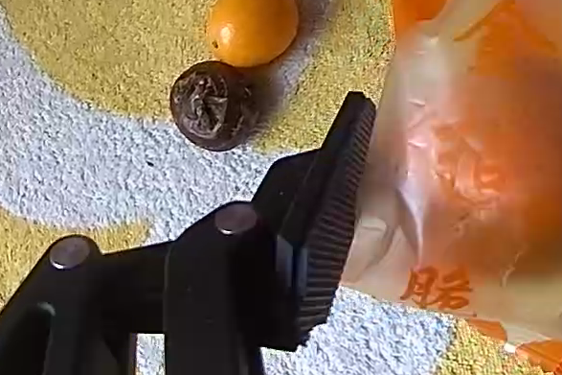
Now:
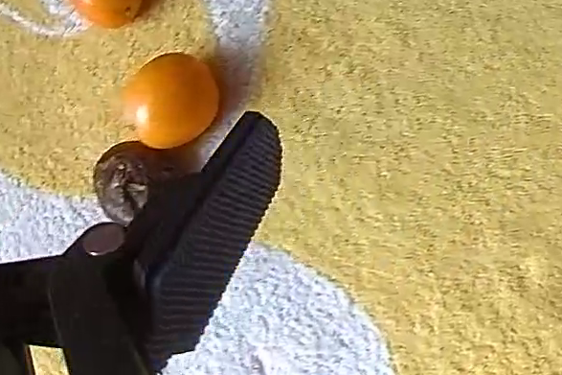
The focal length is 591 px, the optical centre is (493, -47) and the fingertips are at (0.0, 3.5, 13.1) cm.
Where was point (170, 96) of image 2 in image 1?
[254, 16]
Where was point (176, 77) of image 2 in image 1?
out of view
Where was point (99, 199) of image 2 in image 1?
[174, 116]
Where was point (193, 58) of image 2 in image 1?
out of view
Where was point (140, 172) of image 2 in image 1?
[220, 85]
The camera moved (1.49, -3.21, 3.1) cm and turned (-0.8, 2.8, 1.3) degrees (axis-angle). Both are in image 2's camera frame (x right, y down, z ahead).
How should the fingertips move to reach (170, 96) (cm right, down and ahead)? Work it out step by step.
Match in image 1: (254, 16)
Lens distortion: too large to triangulate
Depth ≈ 21.0 cm
Right of the camera ≈ -13.2 cm
Down from the camera ≈ 5.8 cm
From the fingertips = (right, down, depth) - fingertips = (-13.2, 5.8, 21.0) - (0.0, 3.5, 13.1) = (-13.2, 2.3, 7.9) cm
Is that point where the fingertips would close? no
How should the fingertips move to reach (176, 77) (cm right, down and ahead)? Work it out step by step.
Match in image 1: out of view, so can't triangulate
Depth ≈ 21.5 cm
Right of the camera ≈ -13.1 cm
Down from the camera ≈ 5.1 cm
From the fingertips = (right, down, depth) - fingertips = (-13.1, 5.1, 21.5) - (0.0, 3.5, 13.1) = (-13.1, 1.6, 8.4) cm
Is that point where the fingertips would close? no
